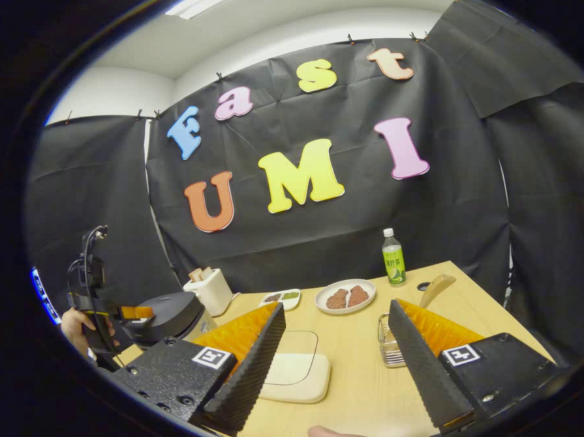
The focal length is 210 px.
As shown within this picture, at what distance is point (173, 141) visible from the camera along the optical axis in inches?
44.70

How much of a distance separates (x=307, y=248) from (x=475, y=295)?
0.731 m

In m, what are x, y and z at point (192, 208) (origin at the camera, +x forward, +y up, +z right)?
(1.114, 0.064, -0.573)

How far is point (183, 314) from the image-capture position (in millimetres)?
396

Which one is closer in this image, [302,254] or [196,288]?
[196,288]

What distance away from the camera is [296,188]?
3.158ft

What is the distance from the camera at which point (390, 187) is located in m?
0.789

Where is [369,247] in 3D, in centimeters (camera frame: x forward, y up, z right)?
(86.5, -14.6, 33.5)

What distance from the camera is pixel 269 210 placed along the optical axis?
1.003 metres

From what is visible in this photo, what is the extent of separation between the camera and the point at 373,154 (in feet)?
2.652

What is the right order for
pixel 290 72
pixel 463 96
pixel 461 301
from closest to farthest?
pixel 461 301 < pixel 463 96 < pixel 290 72

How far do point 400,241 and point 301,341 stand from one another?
610 mm

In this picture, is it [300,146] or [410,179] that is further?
[300,146]

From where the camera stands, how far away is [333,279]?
945mm

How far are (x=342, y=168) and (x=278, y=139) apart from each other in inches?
14.06

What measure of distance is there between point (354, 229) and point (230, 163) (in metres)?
0.729

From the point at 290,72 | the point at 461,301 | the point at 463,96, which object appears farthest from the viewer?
the point at 290,72

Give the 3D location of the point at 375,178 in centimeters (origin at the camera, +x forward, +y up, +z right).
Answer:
(81.6, 19.5, 34.3)

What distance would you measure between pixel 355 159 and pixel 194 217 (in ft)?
2.995

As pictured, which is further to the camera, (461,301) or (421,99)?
(421,99)

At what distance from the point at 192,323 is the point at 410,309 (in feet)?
1.601

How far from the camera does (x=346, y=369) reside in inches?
12.06

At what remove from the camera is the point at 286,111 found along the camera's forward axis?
37.31 inches
